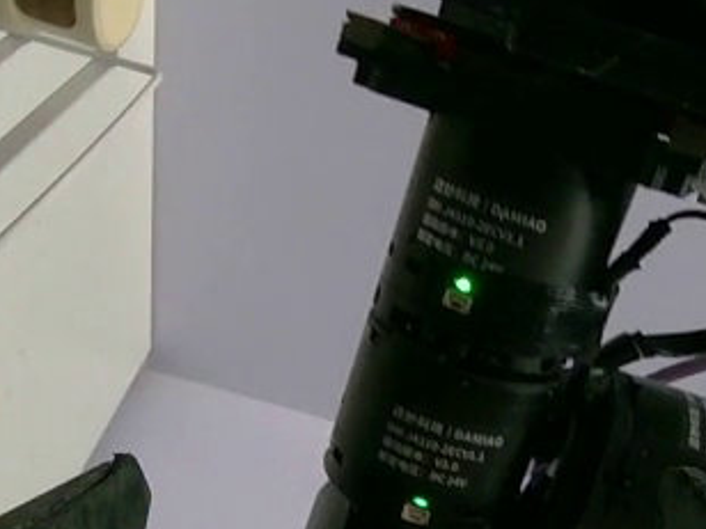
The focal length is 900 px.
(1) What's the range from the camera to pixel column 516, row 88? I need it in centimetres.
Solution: The depth is 20.0 centimetres.
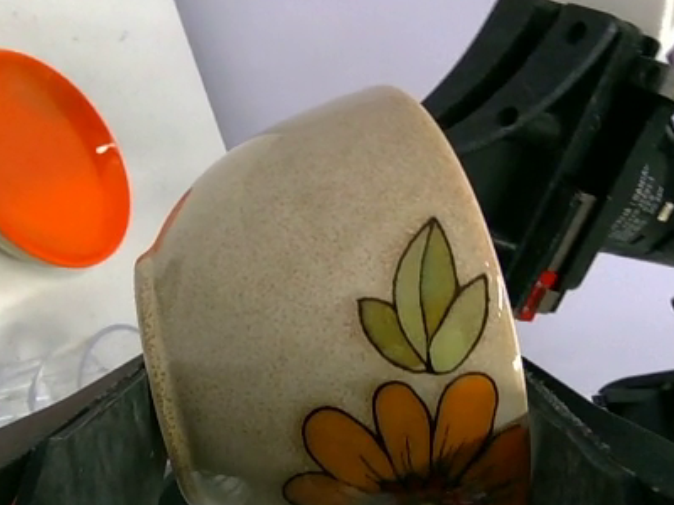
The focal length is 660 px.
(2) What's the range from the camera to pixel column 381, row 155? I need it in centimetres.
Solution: The depth is 12.0 centimetres.
